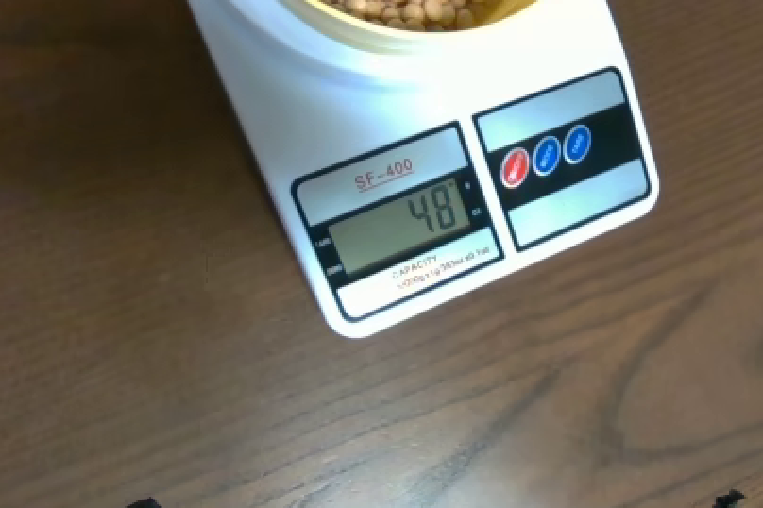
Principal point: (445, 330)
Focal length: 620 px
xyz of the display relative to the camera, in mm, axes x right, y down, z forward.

(-11, -41, 230)

